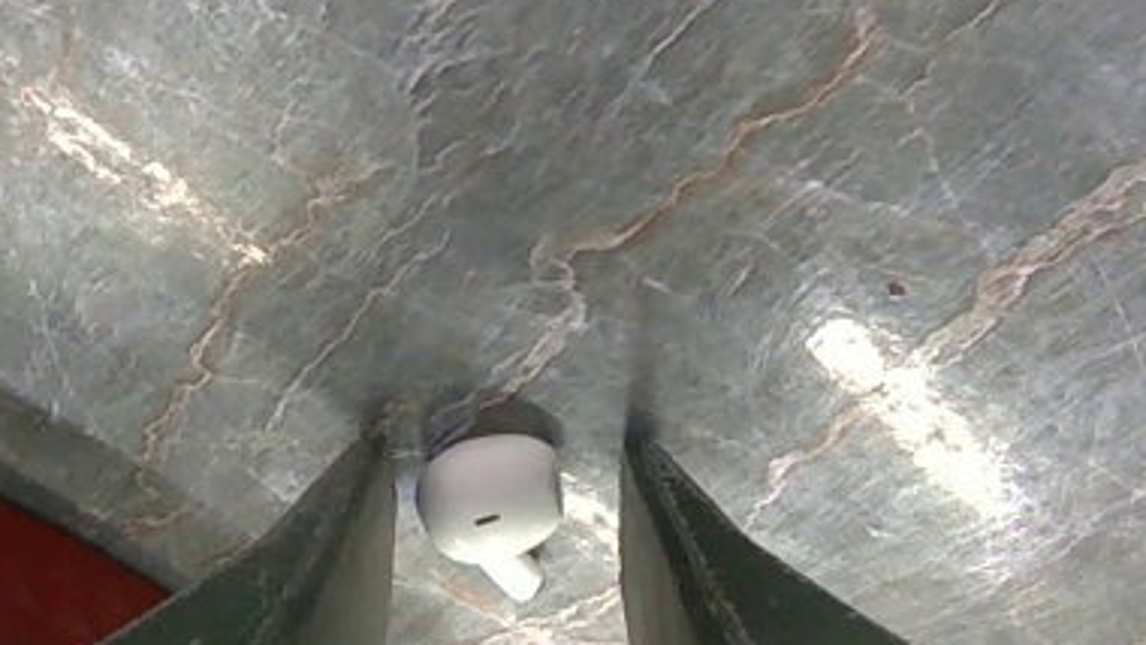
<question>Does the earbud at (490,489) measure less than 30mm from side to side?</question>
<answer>yep</answer>
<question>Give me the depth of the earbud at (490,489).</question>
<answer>14.1cm</answer>
